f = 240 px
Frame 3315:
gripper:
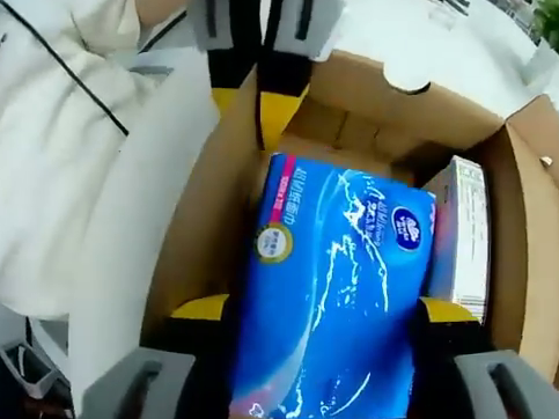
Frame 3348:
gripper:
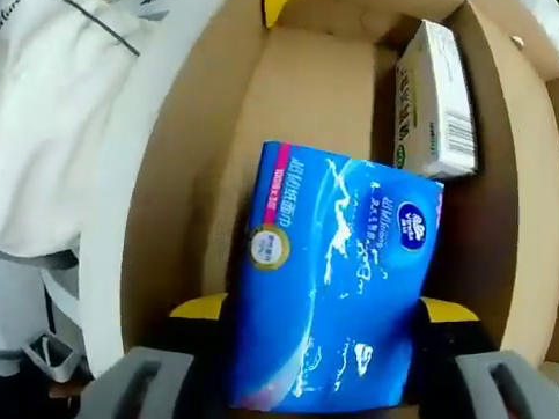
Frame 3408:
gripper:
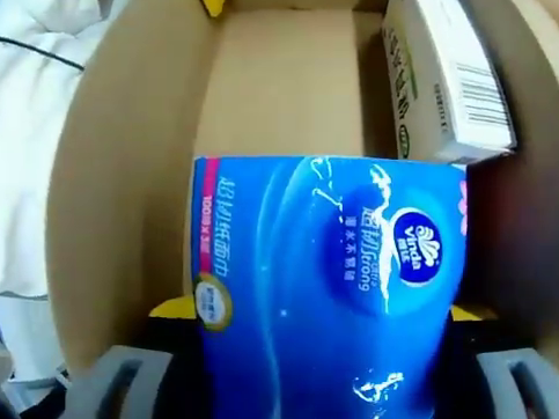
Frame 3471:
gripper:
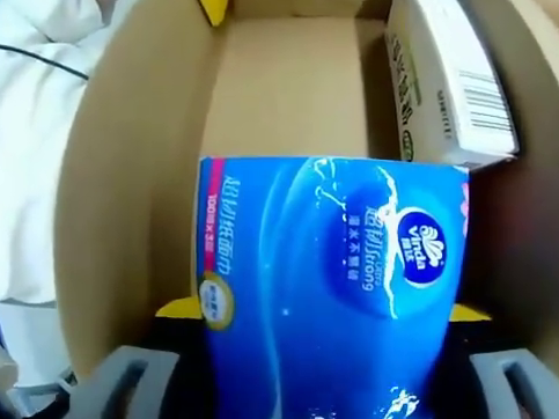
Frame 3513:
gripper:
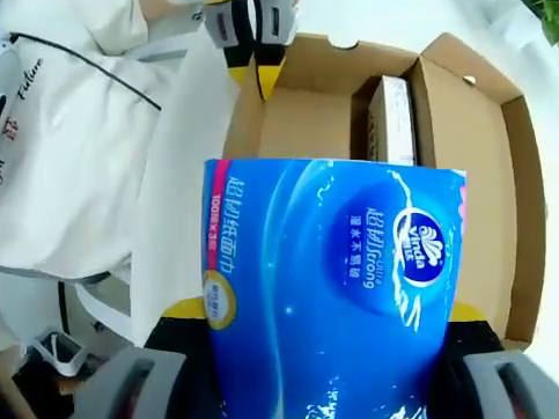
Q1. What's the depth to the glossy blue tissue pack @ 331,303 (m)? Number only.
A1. 0.064

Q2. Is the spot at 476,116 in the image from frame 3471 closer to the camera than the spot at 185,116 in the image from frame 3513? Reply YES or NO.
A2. YES

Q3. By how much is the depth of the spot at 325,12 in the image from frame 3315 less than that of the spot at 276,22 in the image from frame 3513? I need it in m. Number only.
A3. 0.075

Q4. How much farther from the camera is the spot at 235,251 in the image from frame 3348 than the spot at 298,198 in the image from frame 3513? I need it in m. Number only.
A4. 0.088

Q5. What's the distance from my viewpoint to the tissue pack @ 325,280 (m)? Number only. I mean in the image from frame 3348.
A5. 0.096

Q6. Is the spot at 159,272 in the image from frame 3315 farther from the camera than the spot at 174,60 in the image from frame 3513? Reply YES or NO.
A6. NO

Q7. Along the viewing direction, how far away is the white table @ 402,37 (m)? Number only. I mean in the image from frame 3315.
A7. 0.265

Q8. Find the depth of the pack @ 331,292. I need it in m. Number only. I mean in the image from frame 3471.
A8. 0.064

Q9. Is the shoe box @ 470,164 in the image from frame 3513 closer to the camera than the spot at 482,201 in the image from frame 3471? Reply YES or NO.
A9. NO

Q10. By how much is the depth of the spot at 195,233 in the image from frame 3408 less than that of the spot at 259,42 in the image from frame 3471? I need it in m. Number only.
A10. 0.070

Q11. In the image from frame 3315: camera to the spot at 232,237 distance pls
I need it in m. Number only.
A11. 0.145

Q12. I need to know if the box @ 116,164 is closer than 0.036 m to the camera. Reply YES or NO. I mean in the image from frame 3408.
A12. NO

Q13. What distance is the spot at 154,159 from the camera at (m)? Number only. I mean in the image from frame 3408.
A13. 0.102

